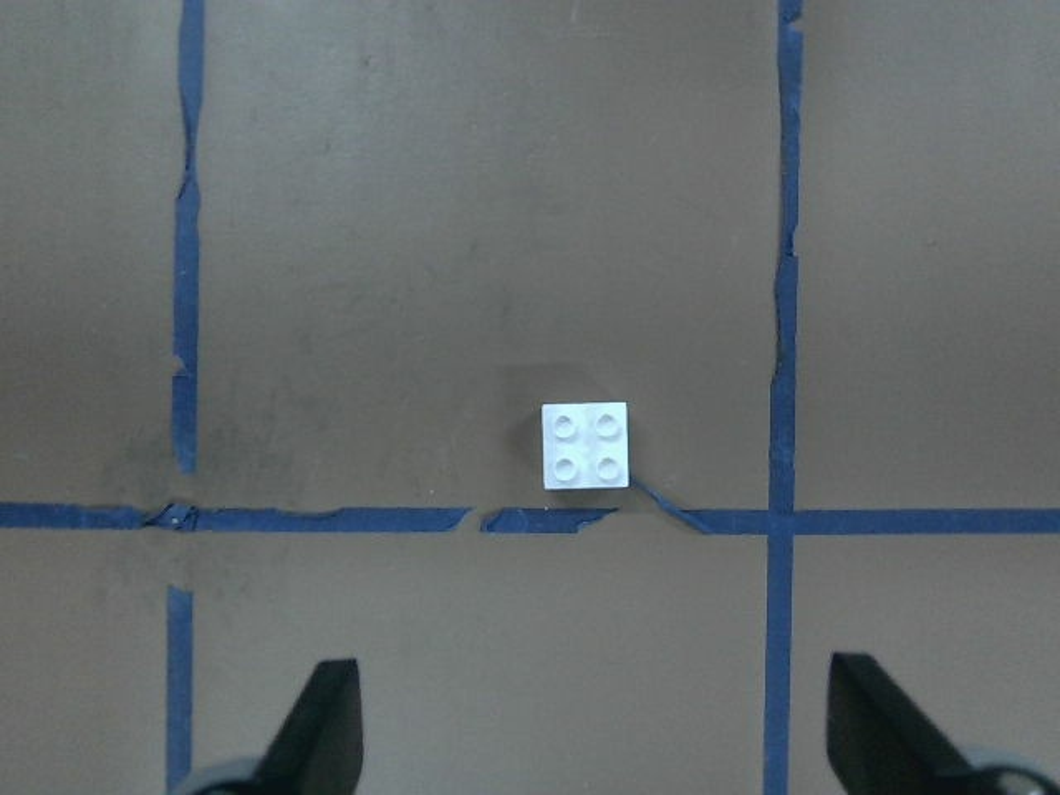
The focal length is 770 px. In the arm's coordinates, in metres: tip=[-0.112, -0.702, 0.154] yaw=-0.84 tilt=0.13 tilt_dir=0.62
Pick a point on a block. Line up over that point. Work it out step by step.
Block: pixel (583, 434)
Going straight down, the gripper lands at: (561, 558)
Offset right in the picture ≈ 0.009 m
Offset up in the picture ≈ 0.049 m
Picture right, in the arm's axes = (cos(yaw), sin(yaw)) = (cos(-0.84), sin(-0.84)) = (0.667, -0.745)
Picture up, in the arm's axes = (-sin(yaw), cos(yaw)) = (0.745, 0.667)
Move = offset right * picture right + offset up * picture up = 0.009 * (0.667, -0.745) + 0.049 * (0.745, 0.667) = (0.043, 0.026) m
New position = tip + move = (-0.112, -0.702) + (0.043, 0.026) = (-0.069, -0.676) m
Distance to move = sqrt(0.043^2 + 0.026^2) = 0.050 m
Lined up before moving (within 0.02 m)? 0.050 >= 0.02, so no
